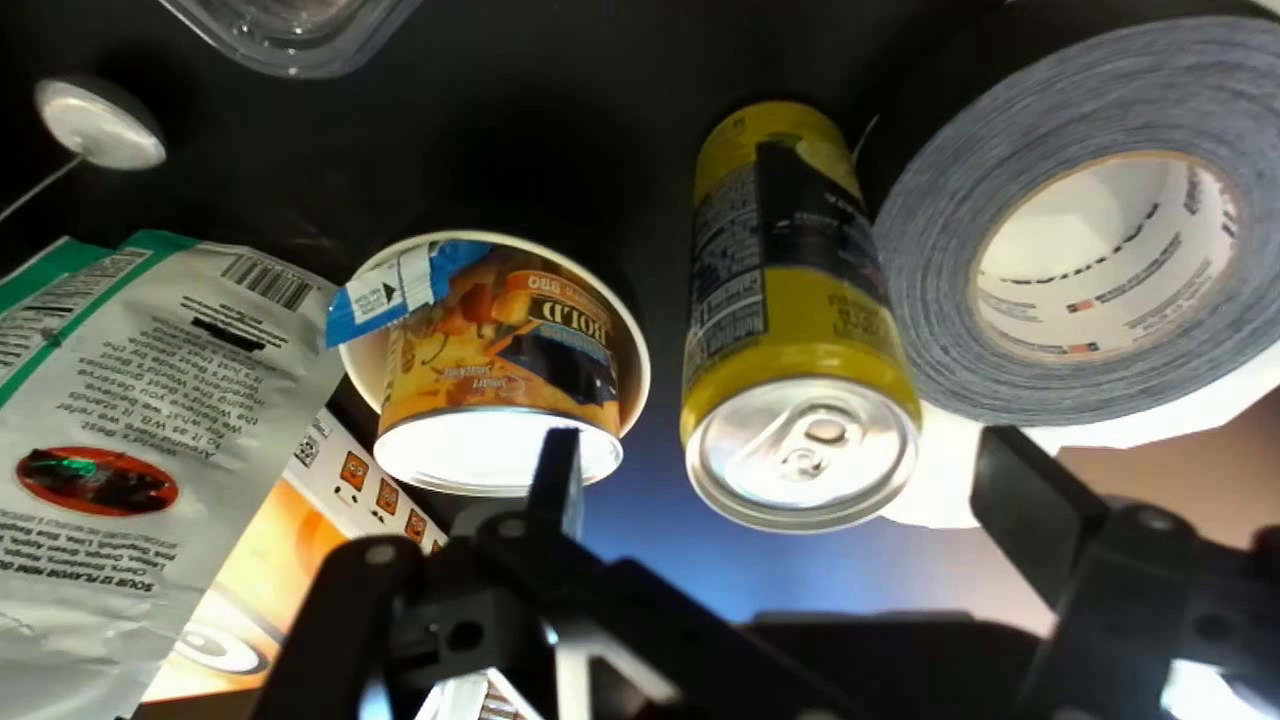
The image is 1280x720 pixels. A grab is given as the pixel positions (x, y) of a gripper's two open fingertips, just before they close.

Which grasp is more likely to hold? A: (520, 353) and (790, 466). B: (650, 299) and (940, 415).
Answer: B

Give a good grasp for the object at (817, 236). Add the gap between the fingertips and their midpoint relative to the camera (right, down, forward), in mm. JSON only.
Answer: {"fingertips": [[646, 383], [952, 361]], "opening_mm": 75, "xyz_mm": [37, 2, 183]}

